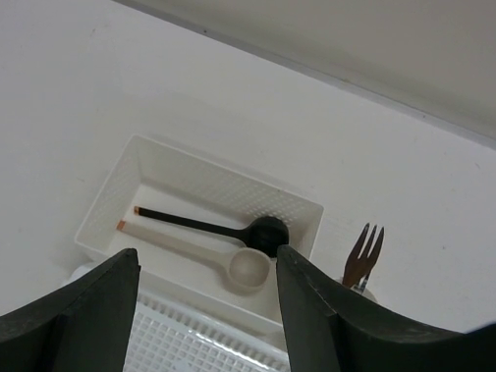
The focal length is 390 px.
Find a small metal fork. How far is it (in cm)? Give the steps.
Pixel: (359, 265)
Endpoints: (351, 252), (375, 262)
Span in the image = √((375 - 351)² + (262 - 252)²) = 26 px
Real span ≈ 2.3 cm
Distance from the camera = focal length × real span / span in the image = 390 × 2.3 / 26 = 34.5 cm
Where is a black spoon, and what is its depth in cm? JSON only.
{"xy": [265, 234], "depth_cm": 41.6}
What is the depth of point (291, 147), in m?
0.500
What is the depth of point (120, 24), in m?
0.554
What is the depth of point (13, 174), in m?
0.456
